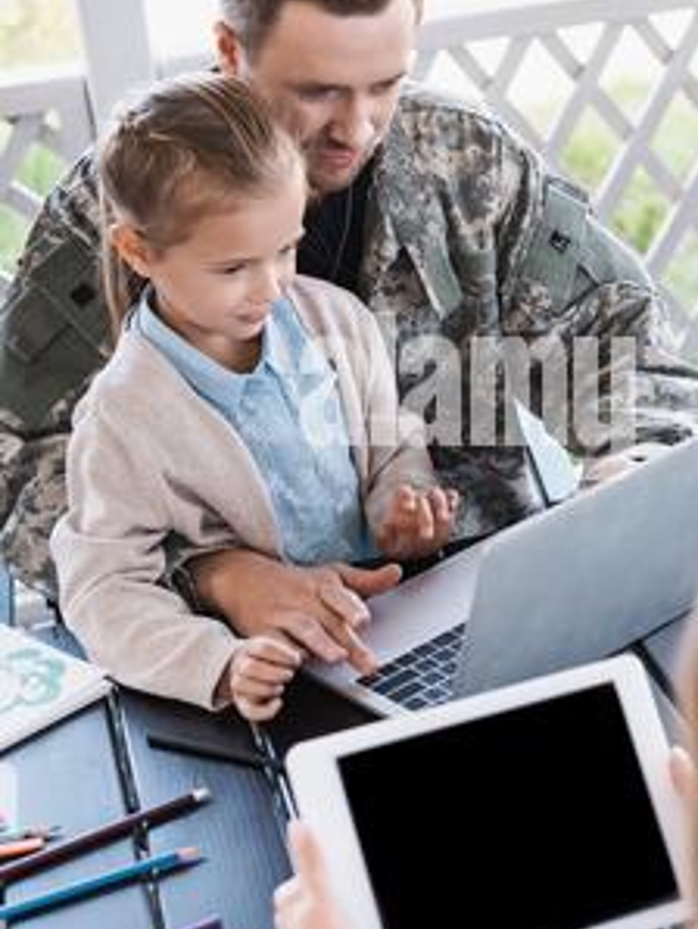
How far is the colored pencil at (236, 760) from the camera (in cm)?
110.2
